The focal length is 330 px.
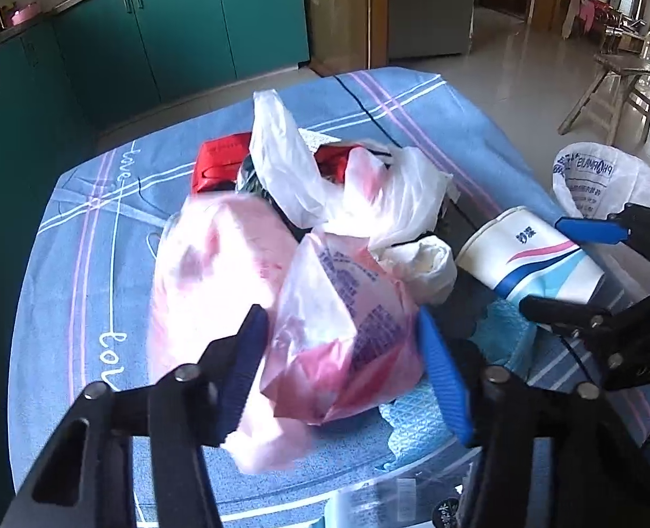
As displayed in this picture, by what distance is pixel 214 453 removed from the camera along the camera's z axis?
0.509 feet

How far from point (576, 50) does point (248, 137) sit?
12.713 feet

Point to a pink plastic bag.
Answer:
[343, 328]

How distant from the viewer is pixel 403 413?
0.434 ft

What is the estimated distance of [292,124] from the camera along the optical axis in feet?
0.466

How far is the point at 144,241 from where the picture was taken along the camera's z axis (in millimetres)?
253

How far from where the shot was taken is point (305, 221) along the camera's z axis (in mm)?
172

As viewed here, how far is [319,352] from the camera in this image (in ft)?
0.329

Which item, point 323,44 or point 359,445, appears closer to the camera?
point 359,445

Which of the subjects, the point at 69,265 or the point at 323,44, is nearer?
the point at 69,265

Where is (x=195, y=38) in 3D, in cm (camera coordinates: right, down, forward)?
(-65.7, -107.7, 122.2)

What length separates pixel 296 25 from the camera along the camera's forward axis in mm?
1381

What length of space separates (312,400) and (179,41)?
1.714 m

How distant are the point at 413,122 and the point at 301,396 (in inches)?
12.27

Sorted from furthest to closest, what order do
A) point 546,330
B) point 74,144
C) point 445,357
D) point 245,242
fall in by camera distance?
1. point 74,144
2. point 546,330
3. point 245,242
4. point 445,357

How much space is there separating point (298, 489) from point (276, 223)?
14.3 cm

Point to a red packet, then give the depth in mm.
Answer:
(219, 158), 265 mm

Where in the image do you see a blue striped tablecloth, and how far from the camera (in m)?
(76, 260), 0.245 m

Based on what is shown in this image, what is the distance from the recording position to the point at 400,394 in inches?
4.69

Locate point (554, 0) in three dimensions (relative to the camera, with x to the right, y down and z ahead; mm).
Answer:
(2696, -3022, 2137)
